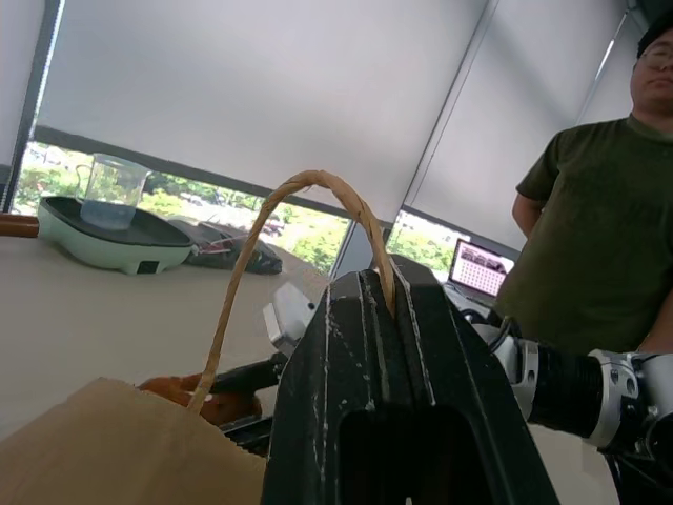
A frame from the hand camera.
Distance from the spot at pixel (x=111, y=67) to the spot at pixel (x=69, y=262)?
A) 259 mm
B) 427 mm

B

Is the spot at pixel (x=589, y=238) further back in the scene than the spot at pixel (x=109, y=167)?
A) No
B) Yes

B

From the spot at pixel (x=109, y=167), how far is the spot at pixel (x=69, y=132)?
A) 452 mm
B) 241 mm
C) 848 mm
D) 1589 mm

B

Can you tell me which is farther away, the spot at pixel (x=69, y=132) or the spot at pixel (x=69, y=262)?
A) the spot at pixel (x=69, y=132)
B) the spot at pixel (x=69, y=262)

A

